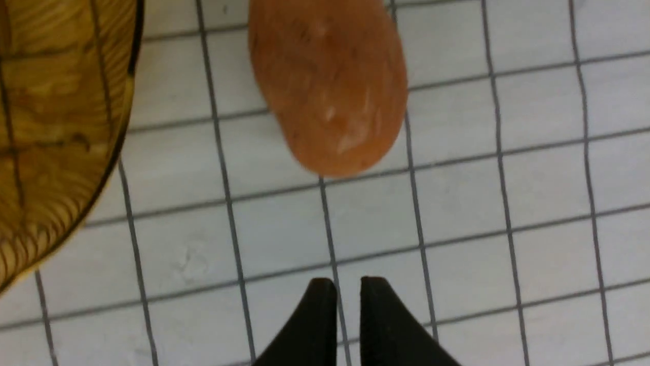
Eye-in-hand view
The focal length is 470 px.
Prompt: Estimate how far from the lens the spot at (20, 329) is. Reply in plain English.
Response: The camera's distance to the spot at (20, 329) comes out to 0.228m.

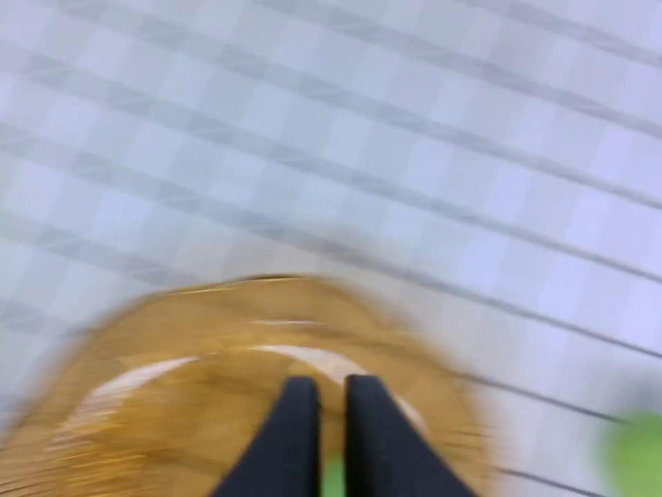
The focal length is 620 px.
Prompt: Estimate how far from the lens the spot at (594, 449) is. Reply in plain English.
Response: The camera's distance to the spot at (594, 449) comes out to 0.327m.

